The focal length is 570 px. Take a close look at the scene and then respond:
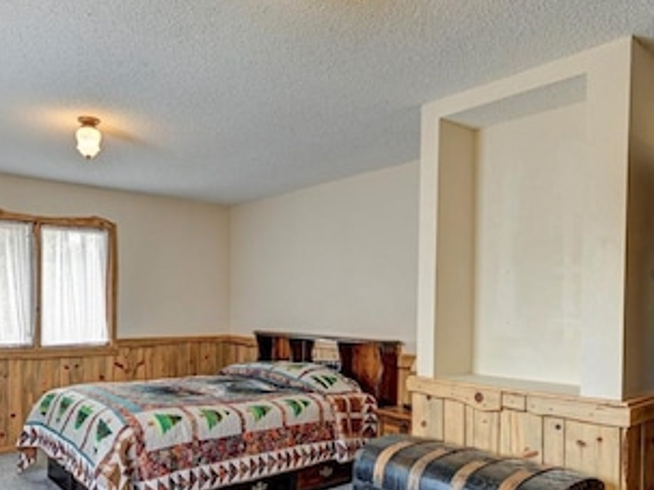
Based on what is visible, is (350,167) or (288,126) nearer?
(288,126)

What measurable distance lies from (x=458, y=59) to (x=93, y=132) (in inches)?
81.4

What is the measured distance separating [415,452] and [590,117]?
65.7 inches

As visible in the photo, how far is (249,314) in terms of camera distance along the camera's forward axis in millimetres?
6355

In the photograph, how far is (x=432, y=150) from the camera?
343 cm

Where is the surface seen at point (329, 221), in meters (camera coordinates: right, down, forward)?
(-0.02, -0.20, 5.55)

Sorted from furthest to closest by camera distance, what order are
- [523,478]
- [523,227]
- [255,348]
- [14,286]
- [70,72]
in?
[255,348]
[14,286]
[523,227]
[70,72]
[523,478]

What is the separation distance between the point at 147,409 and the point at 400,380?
2155 mm

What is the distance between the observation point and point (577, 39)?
107 inches

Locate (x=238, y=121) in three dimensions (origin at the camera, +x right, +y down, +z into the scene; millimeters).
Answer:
(-588, -759, 3713)

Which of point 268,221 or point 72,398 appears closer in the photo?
point 72,398

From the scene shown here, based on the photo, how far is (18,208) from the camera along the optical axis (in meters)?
5.03

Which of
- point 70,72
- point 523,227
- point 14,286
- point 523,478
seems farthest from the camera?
point 14,286

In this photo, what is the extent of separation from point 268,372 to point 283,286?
139cm

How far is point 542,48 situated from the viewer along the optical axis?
2.80m

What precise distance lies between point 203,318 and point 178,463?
132 inches

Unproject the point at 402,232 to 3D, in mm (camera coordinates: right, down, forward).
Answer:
(578, -77, 4886)

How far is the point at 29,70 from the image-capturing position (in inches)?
109

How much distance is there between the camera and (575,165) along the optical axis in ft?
10.5

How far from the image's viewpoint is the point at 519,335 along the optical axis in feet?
11.0

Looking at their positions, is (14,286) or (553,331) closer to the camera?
(553,331)

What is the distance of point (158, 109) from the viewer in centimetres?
340

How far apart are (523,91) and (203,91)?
63.5 inches
